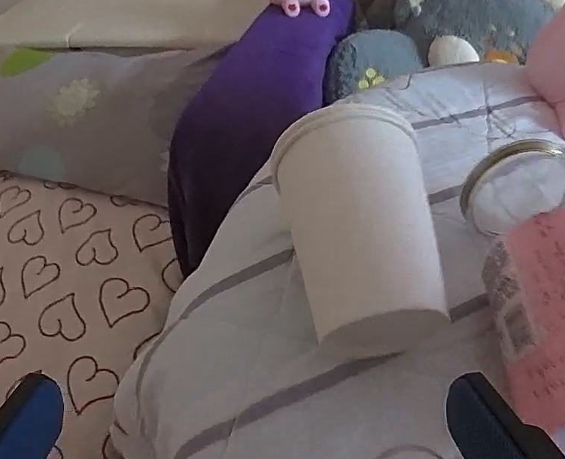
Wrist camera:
Question: Locate a white paper cup and estimate the distance from the camera (cm).
Answer: (360, 231), 17 cm

Question: distance camera the spot at pixel (107, 211)
Answer in a sentence.
Answer: Looking through the camera, the spot at pixel (107, 211) is about 85 cm away.

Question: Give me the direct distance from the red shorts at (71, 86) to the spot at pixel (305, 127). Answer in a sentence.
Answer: I can't find the red shorts in this picture.

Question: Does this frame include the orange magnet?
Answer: no

